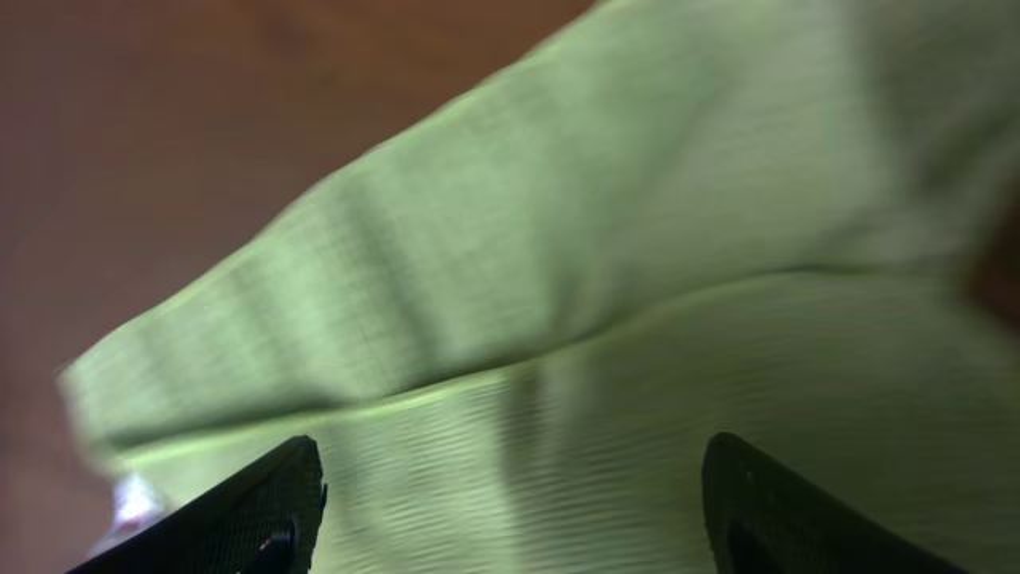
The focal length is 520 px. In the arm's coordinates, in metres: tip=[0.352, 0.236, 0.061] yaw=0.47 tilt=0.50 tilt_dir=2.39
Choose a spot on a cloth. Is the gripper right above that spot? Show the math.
Cloth: at (628, 265)
Where the gripper would land: (547, 403)
Error right in the image ≈ 0.026 m
Error up in the image ≈ 0.044 m
Image right, in the arm's axes = (cos(yaw), sin(yaw)) = (cos(0.47), sin(0.47)) = (0.892, 0.453)
Image up, in the arm's axes = (-sin(yaw), cos(yaw)) = (-0.453, 0.892)
Move = error right × image right + error up × image up = 0.026 × (0.892, 0.453) + 0.044 × (-0.453, 0.892) = (0.003, 0.051) m
New position = tip + move = (0.352, 0.236) + (0.003, 0.051) = (0.355, 0.287) m
Length of the move = √(0.003² + 0.051²) = 0.051 m
Lined up (within 0.02 m)? 0.051 ≥ 0.02, so no
